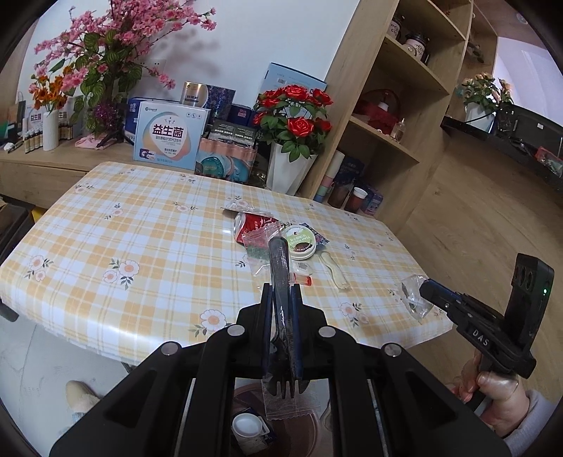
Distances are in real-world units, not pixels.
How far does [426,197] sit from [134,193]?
1.15 meters

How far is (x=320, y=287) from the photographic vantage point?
0.44 meters

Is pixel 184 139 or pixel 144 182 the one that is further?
pixel 184 139

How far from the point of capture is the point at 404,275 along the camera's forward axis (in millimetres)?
617

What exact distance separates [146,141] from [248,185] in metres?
0.44

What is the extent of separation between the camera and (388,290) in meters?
0.52

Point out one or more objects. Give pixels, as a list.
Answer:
- clear wrapper (280,267)
- brown bin (289,427)

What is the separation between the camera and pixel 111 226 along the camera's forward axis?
35.3 centimetres

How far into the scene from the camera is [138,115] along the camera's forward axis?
0.58 metres

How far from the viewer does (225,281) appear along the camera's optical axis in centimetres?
36.9

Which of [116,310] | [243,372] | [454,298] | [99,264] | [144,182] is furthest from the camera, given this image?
[144,182]

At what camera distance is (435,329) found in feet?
1.51

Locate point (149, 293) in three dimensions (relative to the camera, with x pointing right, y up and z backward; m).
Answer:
(-0.206, -0.093, -0.286)

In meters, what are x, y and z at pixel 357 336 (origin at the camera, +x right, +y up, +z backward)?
(0.148, -0.196, -0.361)

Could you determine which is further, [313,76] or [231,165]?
[313,76]

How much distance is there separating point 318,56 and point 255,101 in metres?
0.40

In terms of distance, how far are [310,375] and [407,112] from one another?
119.7 centimetres

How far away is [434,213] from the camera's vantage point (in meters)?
0.80
